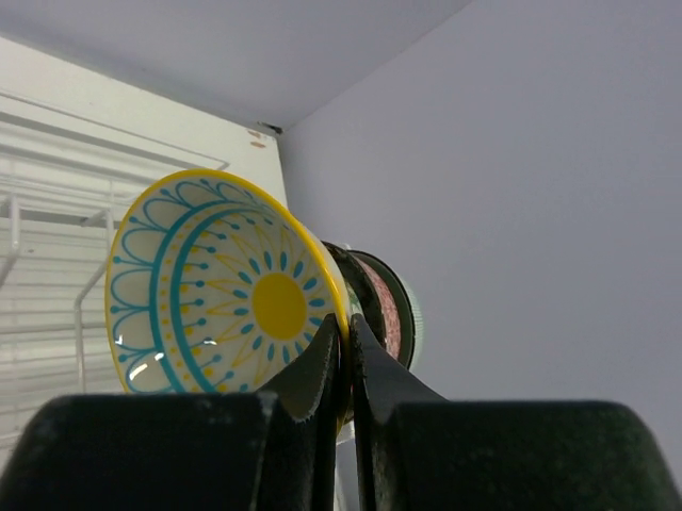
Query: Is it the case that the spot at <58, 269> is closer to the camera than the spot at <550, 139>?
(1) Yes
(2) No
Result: 1
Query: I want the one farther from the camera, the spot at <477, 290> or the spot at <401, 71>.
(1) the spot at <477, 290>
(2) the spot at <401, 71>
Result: 2
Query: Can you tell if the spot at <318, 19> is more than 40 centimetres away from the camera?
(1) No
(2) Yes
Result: 2
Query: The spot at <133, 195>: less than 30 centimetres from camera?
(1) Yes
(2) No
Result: 2
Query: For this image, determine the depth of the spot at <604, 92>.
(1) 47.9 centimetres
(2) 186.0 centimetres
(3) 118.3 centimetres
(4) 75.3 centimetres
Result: 1
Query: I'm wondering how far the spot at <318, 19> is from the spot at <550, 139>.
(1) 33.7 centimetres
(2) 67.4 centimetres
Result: 1
